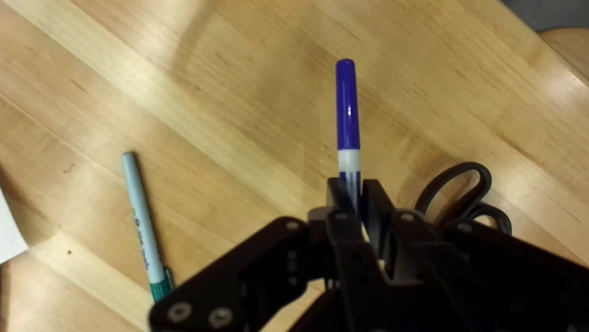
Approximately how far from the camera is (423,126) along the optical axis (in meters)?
0.235

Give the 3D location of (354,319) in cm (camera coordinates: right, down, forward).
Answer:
(1.2, 3.2, 7.2)

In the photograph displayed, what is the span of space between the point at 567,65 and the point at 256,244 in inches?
9.94

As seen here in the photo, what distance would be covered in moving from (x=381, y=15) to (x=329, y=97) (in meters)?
0.064

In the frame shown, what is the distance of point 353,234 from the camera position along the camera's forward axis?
11.6 centimetres

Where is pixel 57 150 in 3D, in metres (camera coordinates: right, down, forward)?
(-0.163, -0.011, 0.231)

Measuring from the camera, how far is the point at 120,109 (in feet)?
0.750

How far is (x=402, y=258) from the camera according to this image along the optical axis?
115mm

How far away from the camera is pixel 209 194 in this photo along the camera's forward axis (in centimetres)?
23.7

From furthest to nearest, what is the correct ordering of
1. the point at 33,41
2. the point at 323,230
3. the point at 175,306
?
1. the point at 33,41
2. the point at 323,230
3. the point at 175,306

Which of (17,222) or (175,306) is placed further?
(17,222)

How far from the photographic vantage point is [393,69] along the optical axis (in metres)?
0.230

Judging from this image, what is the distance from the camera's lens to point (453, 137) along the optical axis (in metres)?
0.236

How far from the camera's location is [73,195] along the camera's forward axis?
23.5cm

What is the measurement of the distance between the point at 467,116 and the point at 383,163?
0.066m

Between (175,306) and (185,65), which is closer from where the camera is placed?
(175,306)

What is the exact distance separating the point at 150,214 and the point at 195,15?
0.455ft

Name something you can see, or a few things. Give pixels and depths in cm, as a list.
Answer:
- green-capped pen [141,221]: 22.8 cm
- blue marker [348,110]: 15.8 cm
